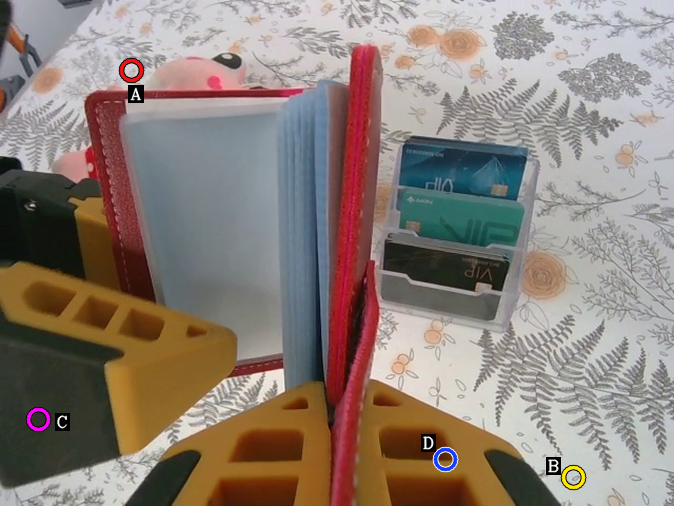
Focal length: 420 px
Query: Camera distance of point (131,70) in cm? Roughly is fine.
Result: From where the picture was taken, point (131,70) is about 50 centimetres away.
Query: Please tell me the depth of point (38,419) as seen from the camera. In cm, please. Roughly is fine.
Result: The camera is separated from point (38,419) by 10 centimetres.
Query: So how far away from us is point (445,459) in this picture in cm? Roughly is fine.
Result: Point (445,459) lies at roughly 6 centimetres from the camera.
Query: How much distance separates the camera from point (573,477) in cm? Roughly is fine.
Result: The estimated depth of point (573,477) from the camera is 28 centimetres.
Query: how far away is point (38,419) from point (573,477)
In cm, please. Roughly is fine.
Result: The 3D distance between point (573,477) and point (38,419) comes to 32 centimetres.
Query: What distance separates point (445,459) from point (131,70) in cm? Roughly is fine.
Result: Point (131,70) lies at a distance from point (445,459) of about 58 centimetres.
